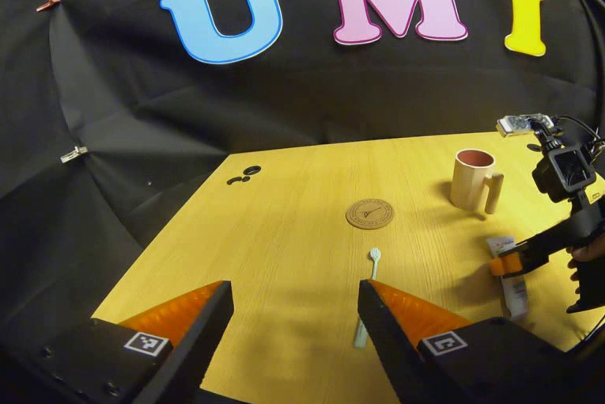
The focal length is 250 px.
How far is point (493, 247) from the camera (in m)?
0.294
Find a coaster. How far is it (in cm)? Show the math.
Position in the image: (369, 213)
Endpoints: (345, 213), (393, 213)
Span in pixels = 393 − 345 = 48 px
Real span ≈ 9.1 cm
Depth = focal length × real span ÷ span in pixels = 250 × 9.1 ÷ 48 = 47.4 cm
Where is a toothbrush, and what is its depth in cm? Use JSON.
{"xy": [375, 257], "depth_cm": 35.4}
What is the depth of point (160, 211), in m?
0.777
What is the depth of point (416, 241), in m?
0.367
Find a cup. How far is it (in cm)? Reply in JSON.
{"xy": [475, 179], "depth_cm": 35.6}
